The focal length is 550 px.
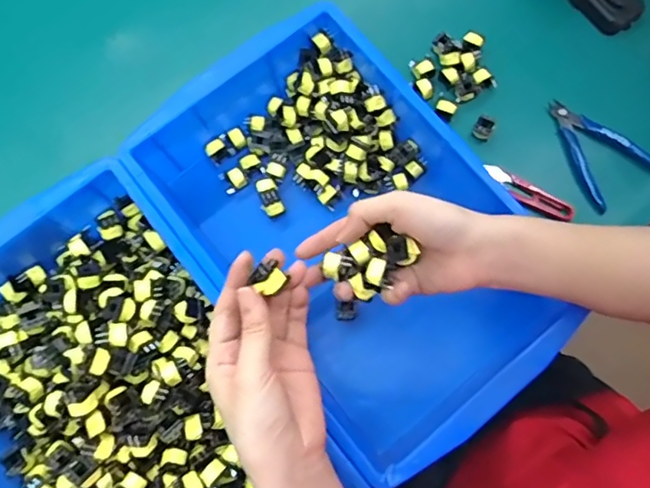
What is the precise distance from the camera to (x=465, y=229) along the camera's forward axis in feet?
1.179

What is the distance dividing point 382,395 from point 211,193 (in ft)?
0.812

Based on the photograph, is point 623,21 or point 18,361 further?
point 623,21

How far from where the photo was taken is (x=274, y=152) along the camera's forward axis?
534 mm

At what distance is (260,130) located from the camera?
0.534m

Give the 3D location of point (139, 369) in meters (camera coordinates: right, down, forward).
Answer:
(-0.144, 0.098, 0.441)

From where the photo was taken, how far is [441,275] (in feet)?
1.254

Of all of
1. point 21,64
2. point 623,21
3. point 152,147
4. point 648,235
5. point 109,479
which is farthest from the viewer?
point 21,64

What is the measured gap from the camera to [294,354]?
37.4 centimetres

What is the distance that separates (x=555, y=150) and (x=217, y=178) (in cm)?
33.6

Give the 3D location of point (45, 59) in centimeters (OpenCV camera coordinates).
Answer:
(-52.4, -34.7, 107.7)

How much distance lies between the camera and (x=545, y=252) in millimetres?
374

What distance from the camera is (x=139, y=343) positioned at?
1.441ft

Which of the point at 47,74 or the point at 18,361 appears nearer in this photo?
the point at 18,361

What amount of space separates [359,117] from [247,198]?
13.1 cm

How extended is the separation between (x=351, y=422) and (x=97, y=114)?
905 mm

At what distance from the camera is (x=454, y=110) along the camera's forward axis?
53.2 cm

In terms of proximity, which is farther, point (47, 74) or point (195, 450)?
point (47, 74)

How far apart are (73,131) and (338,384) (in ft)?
2.912

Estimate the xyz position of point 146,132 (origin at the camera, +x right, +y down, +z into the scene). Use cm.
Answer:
(-15.1, -9.5, 47.9)

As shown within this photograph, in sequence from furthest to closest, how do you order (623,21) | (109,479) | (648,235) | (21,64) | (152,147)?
(21,64)
(623,21)
(152,147)
(109,479)
(648,235)

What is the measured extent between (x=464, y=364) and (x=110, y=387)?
29.3 centimetres

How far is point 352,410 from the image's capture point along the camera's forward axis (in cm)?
48.7
